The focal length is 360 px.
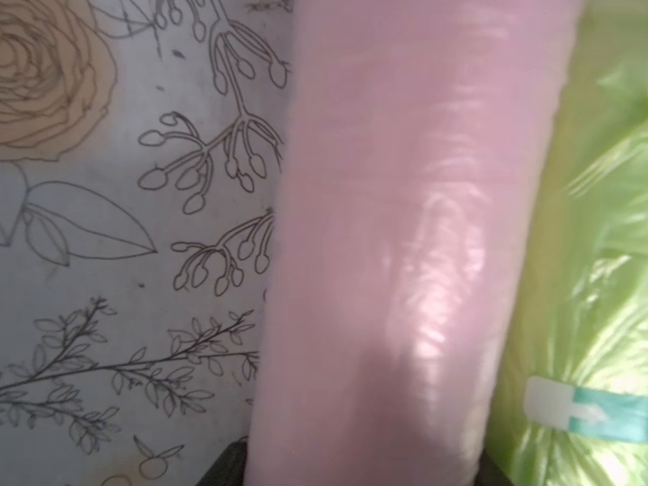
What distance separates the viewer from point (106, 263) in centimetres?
9.2

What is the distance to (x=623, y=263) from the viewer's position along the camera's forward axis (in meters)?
0.071

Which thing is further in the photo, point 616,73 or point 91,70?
point 91,70

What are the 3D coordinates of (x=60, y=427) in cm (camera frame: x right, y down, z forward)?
(-6.5, 4.3, 9.3)

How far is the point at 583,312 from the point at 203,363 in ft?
0.308

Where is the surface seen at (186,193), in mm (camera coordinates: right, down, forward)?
(-35, -12, 94)

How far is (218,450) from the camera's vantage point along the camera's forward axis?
0.104 metres

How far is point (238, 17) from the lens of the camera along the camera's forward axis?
0.093 meters

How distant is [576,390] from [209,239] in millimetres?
93

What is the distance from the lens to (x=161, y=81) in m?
0.090

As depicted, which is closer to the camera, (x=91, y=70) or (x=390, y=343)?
(x=390, y=343)

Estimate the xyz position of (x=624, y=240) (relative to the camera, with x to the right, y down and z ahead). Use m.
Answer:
(0.062, 0.000, 0.070)

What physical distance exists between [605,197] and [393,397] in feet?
0.187

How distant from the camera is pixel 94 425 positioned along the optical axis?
0.311ft

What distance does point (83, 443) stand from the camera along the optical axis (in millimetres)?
95

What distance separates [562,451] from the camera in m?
0.076

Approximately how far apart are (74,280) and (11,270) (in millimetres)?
12

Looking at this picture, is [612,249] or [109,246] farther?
[109,246]

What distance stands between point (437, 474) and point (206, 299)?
0.068 metres

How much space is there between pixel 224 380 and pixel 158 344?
0.065 ft

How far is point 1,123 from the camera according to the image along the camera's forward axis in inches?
3.29
